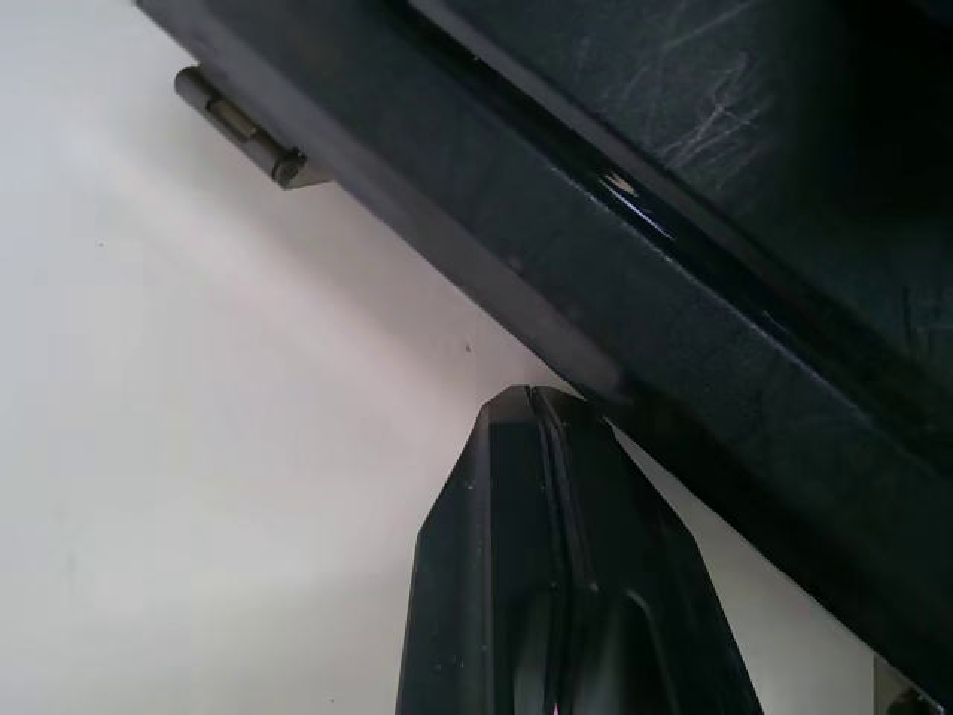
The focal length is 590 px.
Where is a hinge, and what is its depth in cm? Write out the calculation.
Pixel: (246, 131)
Endpoints: (177, 74), (311, 186)
Size in pixels = √((311 − 177)² + (186 − 74)²) = 175 px
Actual size ≈ 2.7 cm
Distance from the camera = focal length × actual size ÷ size in pixels = 590 × 2.7 ÷ 175 = 9.1 cm
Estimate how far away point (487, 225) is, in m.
0.068
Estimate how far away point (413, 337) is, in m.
0.100
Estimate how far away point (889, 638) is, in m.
0.065
